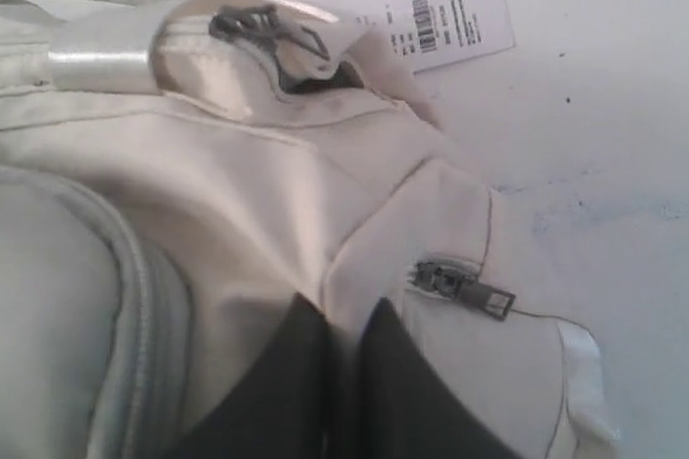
In the gripper's camera frame, the direction toward the white barcode label is up.
The approach depth from the fingertips to the white barcode label is about 229 millimetres.
Laterally, the white barcode label lies away from the gripper tips by 53 millimetres to the right.
